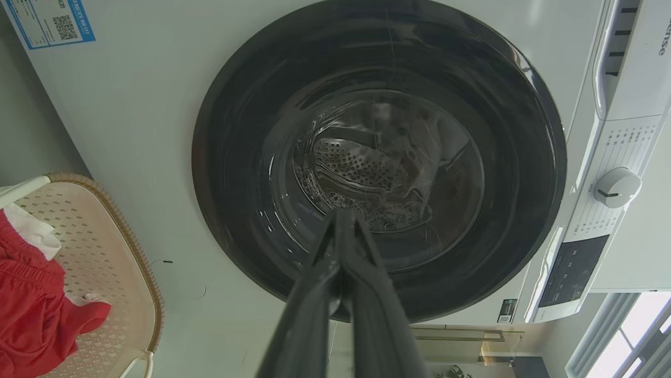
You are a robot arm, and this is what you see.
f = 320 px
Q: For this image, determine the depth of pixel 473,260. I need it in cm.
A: 45.3
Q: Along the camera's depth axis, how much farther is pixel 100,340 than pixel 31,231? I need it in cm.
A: 6.3
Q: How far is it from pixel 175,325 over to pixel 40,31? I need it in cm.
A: 64.2
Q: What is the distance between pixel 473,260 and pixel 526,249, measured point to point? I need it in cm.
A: 7.3
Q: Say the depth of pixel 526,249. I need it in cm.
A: 40.8
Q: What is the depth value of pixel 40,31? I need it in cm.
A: 38.8
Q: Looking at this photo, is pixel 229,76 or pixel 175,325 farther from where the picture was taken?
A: pixel 175,325
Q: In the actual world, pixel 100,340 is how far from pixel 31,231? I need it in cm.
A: 18.7
